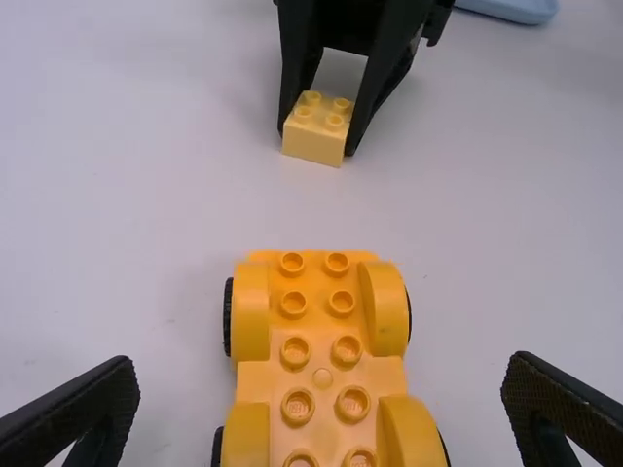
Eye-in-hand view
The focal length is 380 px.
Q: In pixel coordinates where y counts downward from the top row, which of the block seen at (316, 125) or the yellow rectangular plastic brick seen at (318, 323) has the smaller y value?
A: The block.
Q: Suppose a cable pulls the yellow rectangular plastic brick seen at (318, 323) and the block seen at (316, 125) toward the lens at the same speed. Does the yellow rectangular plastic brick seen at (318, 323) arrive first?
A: Yes.
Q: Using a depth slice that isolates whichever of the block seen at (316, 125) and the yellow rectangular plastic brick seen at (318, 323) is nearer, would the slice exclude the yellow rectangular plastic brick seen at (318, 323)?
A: No.
